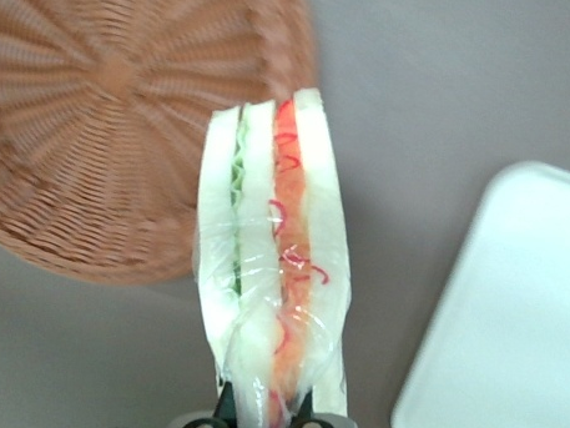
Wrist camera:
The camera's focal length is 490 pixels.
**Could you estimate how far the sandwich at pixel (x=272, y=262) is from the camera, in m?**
0.147

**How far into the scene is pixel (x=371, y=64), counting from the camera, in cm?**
35.6

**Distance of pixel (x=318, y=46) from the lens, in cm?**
35.8

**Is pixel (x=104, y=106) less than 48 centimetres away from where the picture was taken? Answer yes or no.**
Yes.

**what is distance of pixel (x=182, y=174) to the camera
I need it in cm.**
37.9

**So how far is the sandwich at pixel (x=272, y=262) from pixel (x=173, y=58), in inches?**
10.3

